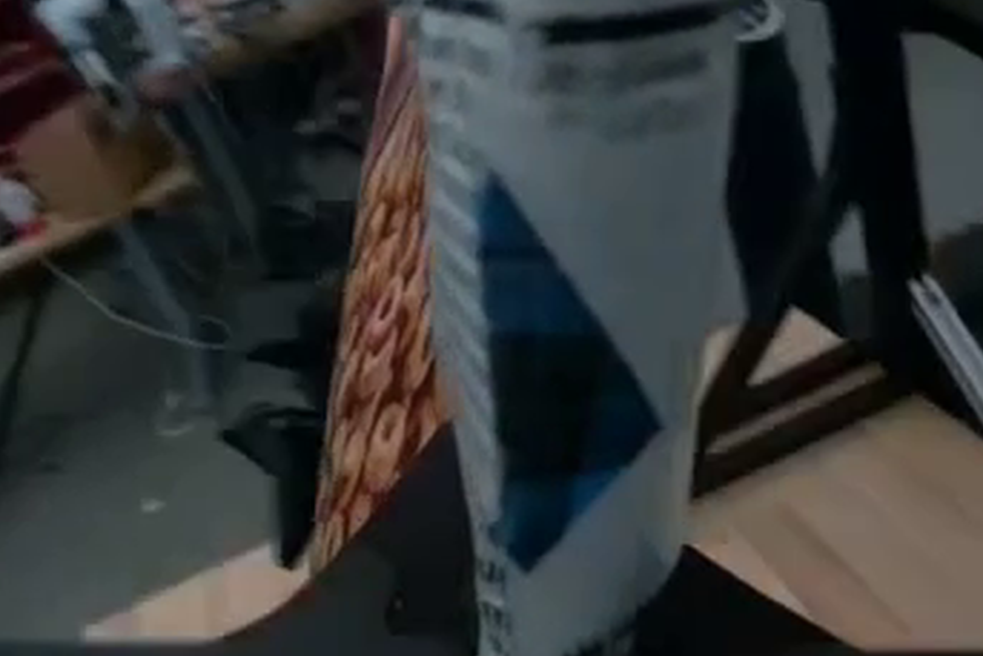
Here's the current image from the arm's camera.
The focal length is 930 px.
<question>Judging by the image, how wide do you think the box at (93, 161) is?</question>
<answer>Around 1.2 ft</answer>
